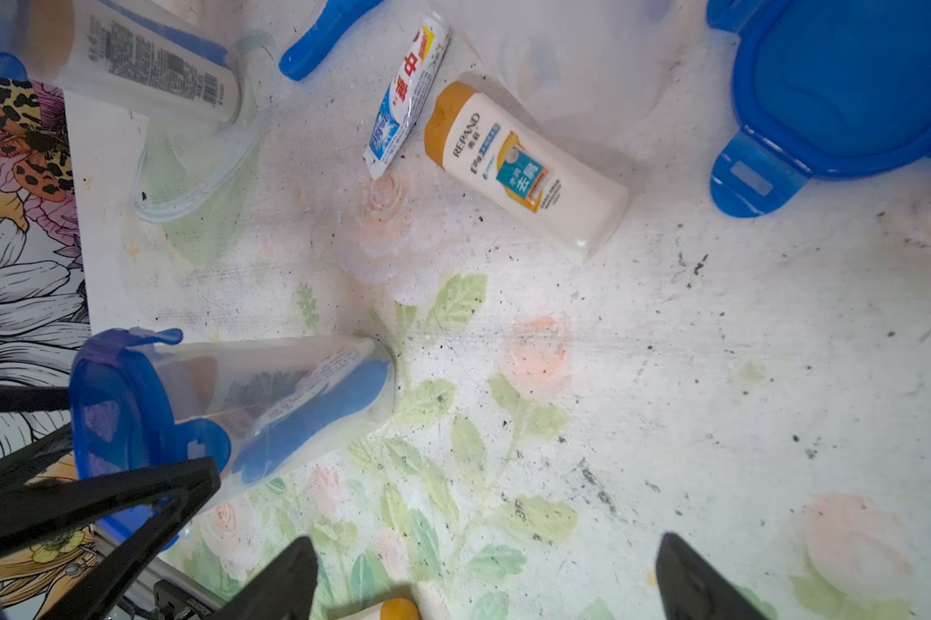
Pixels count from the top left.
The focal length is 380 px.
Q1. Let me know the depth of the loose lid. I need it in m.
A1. It's roughly 0.145 metres from the lens.

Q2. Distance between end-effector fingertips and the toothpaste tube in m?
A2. roughly 0.241 metres

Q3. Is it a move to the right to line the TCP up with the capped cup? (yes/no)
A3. no

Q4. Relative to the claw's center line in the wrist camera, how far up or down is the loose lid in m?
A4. Jog 0.106 metres up.

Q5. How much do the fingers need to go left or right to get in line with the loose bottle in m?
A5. Close to 0.019 metres right.

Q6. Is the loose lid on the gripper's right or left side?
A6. Should be right.

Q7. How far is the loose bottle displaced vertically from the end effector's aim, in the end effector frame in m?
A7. 0.073 metres up relative to the gripper axis.

